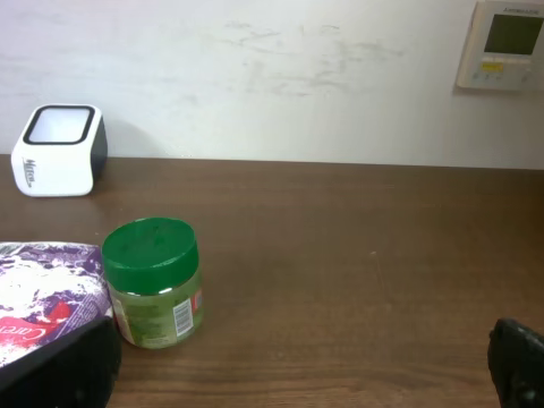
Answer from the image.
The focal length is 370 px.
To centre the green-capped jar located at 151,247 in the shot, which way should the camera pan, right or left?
left

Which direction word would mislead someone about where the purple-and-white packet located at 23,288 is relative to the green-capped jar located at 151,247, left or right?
right

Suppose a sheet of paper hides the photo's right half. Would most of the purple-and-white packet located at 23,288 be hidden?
no

